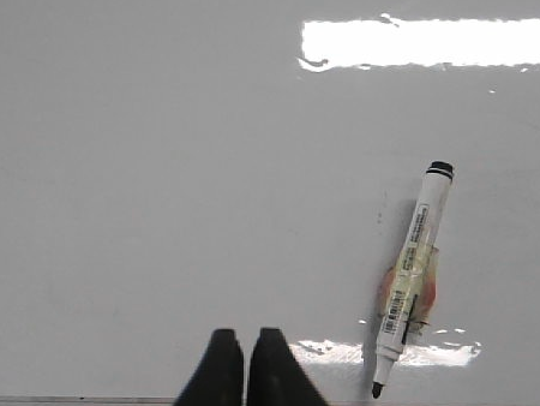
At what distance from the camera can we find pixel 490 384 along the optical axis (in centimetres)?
33.9

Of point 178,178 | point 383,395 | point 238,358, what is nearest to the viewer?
point 238,358

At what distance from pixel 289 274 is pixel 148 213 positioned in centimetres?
9.3

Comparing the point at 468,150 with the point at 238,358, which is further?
the point at 468,150

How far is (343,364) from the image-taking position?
1.106 feet

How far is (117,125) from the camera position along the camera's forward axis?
0.373 meters

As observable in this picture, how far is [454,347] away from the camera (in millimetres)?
344

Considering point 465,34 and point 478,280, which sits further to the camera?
point 465,34

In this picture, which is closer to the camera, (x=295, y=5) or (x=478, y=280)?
(x=478, y=280)

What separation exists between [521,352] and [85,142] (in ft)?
0.942

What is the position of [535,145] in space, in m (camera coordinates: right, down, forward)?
(0.168, -0.036, 0.385)

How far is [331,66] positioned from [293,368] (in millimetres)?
325

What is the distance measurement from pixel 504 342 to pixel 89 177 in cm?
26.4

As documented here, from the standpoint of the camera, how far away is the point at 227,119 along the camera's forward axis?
1.243ft

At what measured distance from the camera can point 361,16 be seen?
40.8 centimetres

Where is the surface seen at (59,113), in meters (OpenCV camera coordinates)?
(-0.134, -0.057, 0.374)

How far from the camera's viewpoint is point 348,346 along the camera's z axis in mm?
340

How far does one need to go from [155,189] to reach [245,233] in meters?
0.062

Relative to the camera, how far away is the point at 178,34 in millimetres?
397

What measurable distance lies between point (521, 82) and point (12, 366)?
35.9 centimetres

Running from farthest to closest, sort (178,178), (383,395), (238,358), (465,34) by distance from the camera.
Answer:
(465,34), (178,178), (383,395), (238,358)

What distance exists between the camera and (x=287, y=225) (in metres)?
0.359

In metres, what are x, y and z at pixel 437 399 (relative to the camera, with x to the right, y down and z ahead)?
(0.093, 0.109, 0.335)
